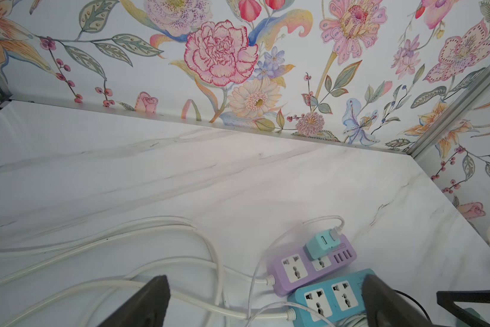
**Question:** Trimming one side off the image so that the blue power strip at [333, 297] is cut out, which side goes, the right or left?
**Answer:** Right

**Question:** From the middle of the image, which direction, left or right, should a sideways sweep go so that it reaches the border having never met the blue power strip at [333, 297]?
**Answer:** Left

**Question:** If this photo were rotated 90 degrees counterclockwise, would the plug at [325, 241] end up nearer the bottom or top?
**Answer:** Top

